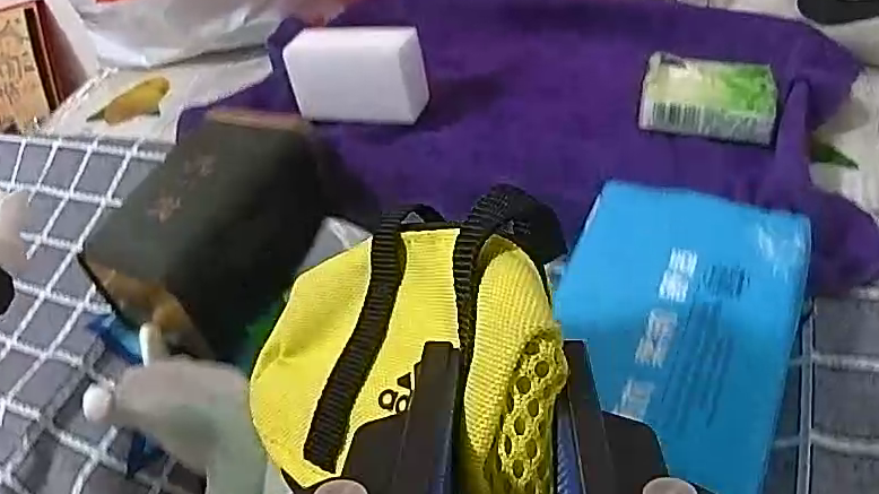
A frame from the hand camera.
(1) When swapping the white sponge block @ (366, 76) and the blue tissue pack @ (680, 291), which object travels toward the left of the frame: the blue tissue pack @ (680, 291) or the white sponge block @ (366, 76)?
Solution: the blue tissue pack
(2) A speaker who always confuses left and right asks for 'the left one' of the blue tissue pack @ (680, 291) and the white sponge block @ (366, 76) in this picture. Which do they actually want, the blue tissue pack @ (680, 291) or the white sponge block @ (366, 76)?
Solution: the blue tissue pack
